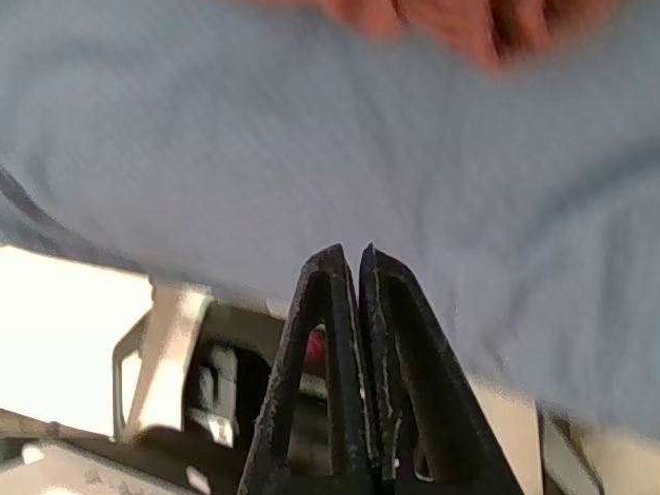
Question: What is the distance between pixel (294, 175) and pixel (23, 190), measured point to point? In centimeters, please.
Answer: 18.3 cm.

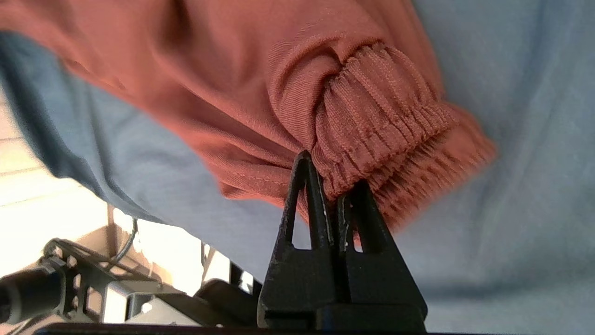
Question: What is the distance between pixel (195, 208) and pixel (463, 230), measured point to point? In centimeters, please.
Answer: 22.6 cm.

